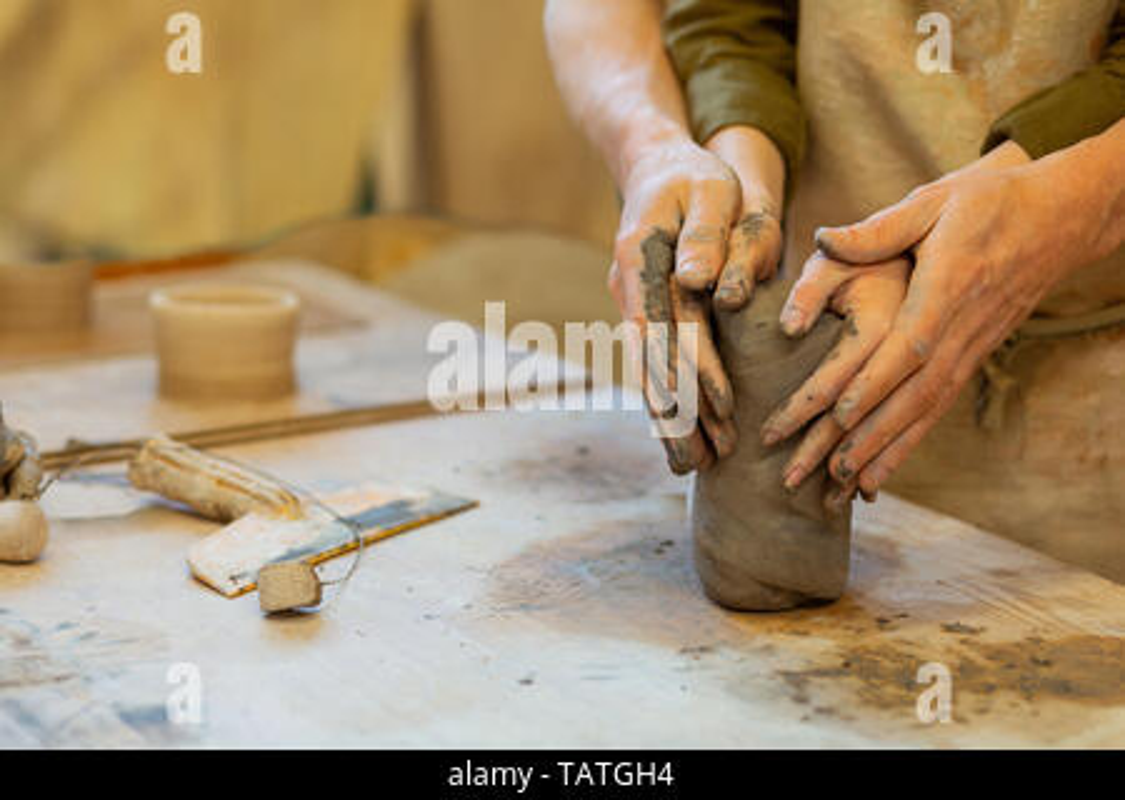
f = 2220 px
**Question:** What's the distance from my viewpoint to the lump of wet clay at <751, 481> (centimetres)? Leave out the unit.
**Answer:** 120.9

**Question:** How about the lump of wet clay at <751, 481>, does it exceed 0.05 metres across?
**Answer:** Yes.

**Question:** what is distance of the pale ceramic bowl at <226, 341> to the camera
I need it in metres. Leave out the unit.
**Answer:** 1.565

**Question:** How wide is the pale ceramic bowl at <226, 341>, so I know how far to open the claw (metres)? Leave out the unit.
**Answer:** 0.099

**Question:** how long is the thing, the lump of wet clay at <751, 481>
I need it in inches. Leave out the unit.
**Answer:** 6.9

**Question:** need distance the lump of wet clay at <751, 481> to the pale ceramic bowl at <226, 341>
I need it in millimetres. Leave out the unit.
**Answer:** 500

